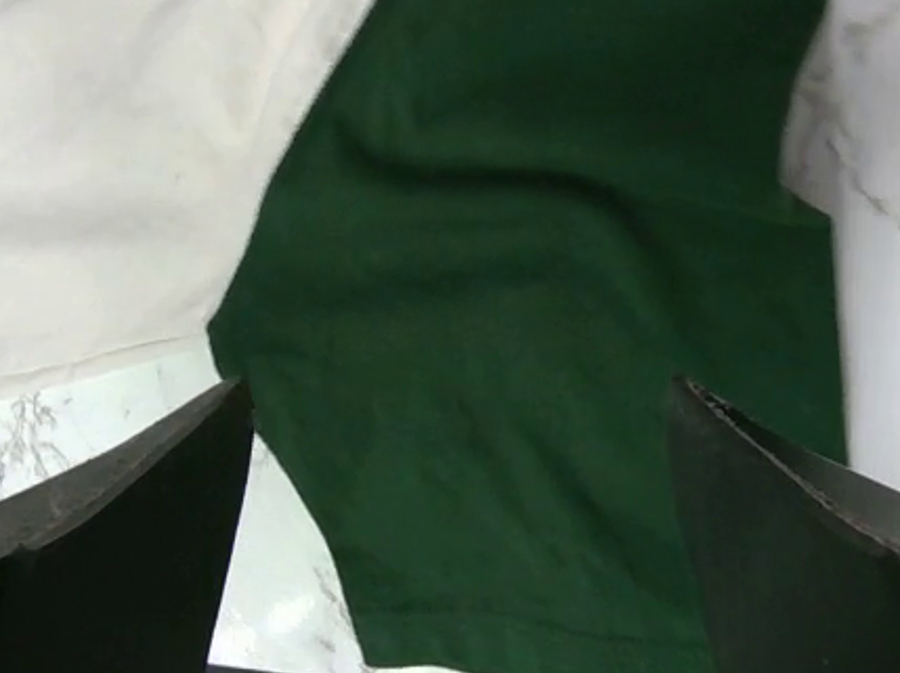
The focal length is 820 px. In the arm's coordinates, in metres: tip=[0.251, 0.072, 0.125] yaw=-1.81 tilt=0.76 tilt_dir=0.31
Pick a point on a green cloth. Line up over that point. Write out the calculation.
Green cloth: at (527, 219)
Spot straight below the gripper: (621, 275)
Error right in the image ≈ -0.030 m
Error up in the image ≈ 0.015 m
Image right, in the arm's axes = (cos(yaw), sin(yaw)) = (cos(-1.81), sin(-1.81)) = (-0.237, -0.972)
Image up, in the arm's axes = (-sin(yaw), cos(yaw)) = (0.972, -0.237)
Move = error right · image right + error up · image up = -0.030 · (-0.237, -0.972) + 0.015 · (0.972, -0.237) = (0.022, 0.026) m
New position = tip + move = (0.251, 0.072) + (0.022, 0.026) = (0.273, 0.098) m
Distance to move = √(0.022² + 0.026²) = 0.034 m
Lined up before the move (within 0.02 m)? 0.034 ≥ 0.02, so no
